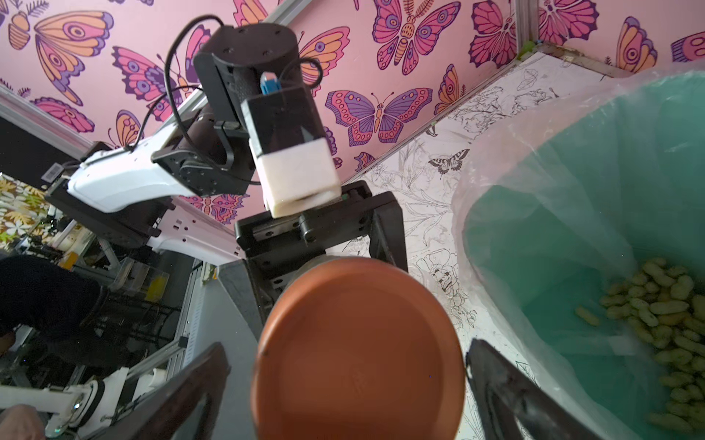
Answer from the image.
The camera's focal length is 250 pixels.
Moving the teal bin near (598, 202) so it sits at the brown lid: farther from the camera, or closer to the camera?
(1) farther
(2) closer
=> 2
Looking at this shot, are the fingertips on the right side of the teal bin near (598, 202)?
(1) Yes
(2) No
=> 2
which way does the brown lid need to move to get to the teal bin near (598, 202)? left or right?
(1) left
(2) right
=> 2
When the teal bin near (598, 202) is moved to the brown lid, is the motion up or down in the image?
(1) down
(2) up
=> 1
